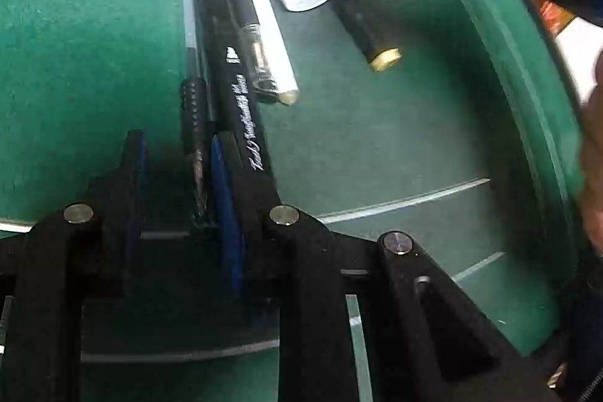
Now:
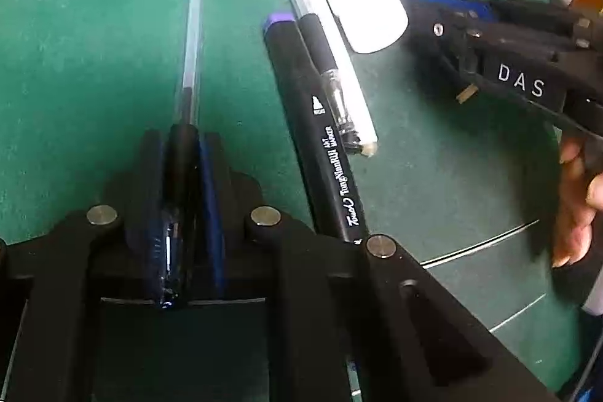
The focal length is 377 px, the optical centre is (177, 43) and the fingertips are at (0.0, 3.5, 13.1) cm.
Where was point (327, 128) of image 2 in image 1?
[238, 76]
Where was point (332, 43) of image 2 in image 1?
[256, 2]
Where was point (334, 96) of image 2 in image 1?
[252, 47]
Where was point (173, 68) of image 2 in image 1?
[113, 27]
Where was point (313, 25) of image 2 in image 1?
out of view
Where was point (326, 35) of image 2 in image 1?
out of view
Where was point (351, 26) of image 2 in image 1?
out of view
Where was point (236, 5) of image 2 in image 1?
out of view
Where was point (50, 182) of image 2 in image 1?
[1, 128]
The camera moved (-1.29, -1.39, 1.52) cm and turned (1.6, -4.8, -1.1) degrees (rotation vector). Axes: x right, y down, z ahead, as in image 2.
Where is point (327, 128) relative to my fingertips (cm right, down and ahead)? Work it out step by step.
Match in image 1: (238, 76)
Lens distortion: too large to triangulate
Depth by eye ~ 12.7 cm
Right of the camera ~ 5.5 cm
Down from the camera ~ 3.1 cm
From the fingertips = (right, down, depth) - fingertips = (5.5, 3.1, 12.7) - (0.0, 3.5, 13.1) = (5.5, -0.4, -0.4) cm
Between the fingers? no
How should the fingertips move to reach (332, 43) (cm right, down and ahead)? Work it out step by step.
Match in image 1: (256, 2)
Lens distortion: too large to triangulate
Depth by eye ~ 15.8 cm
Right of the camera ~ 6.9 cm
Down from the camera ~ 0.0 cm
From the fingertips = (right, down, depth) - fingertips = (6.9, 0.0, 15.8) - (0.0, 3.5, 13.1) = (6.9, -3.5, 2.7) cm
Between the fingers? no
